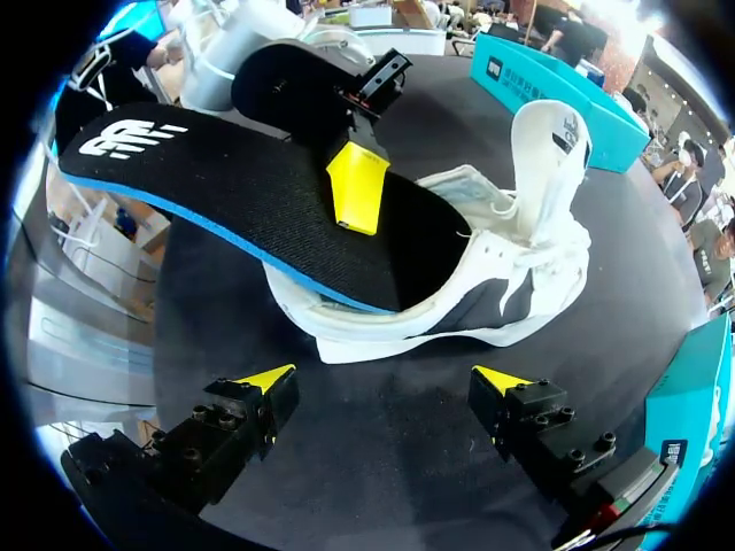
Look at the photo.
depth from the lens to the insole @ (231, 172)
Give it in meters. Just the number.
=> 0.069
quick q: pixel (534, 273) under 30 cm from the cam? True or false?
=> true
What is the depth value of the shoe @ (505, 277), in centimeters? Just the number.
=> 12.9
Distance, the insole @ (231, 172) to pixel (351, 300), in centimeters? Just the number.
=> 6.8
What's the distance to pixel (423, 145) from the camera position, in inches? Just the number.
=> 11.8
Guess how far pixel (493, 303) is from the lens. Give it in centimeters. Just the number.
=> 13.6
